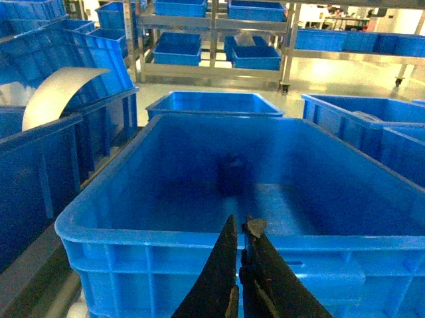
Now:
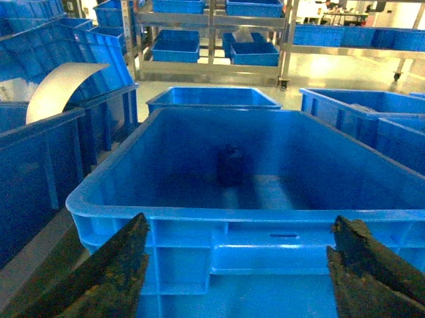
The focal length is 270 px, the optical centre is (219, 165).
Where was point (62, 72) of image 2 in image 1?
[60, 77]
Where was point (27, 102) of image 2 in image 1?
[24, 107]
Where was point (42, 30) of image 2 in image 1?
[41, 34]
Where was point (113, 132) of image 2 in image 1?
[112, 136]
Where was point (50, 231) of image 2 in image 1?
[44, 242]
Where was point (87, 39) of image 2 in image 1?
[86, 43]
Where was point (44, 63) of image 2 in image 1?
[42, 67]
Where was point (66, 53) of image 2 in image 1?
[65, 57]
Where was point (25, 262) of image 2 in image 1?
[16, 277]
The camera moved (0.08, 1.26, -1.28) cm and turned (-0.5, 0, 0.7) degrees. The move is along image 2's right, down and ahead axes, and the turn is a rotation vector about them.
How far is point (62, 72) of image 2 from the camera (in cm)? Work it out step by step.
Match in image 1: (60, 77)
Lens distortion: small
Corrected for the turn = (60, 77) rotated by (0.5, 0, -0.7) degrees = (58, 76)
Shift in x = 58 - 62 = -4 px, too small to triangulate
Depth ≈ 52.2 cm
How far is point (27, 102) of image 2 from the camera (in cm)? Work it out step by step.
Match in image 1: (24, 107)
Lens distortion: small
Corrected for the turn = (24, 107) rotated by (0.5, 0, -0.7) degrees = (23, 107)
Shift in y = 107 - 102 = 5 px, too small to triangulate
Depth ≈ 56.0 cm
